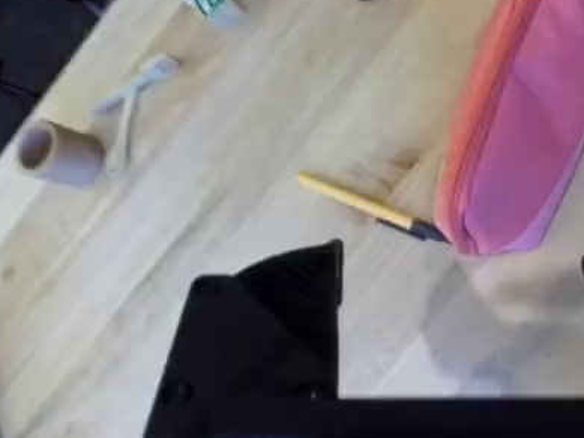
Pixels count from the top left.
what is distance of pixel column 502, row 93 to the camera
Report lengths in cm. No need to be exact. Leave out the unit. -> 32
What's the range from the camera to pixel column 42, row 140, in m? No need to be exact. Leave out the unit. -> 0.58
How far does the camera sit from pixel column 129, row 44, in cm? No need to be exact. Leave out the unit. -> 62
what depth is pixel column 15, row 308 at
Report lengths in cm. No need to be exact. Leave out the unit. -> 64
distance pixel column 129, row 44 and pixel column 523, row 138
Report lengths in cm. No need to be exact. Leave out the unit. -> 46
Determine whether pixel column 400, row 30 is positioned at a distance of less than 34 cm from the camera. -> no
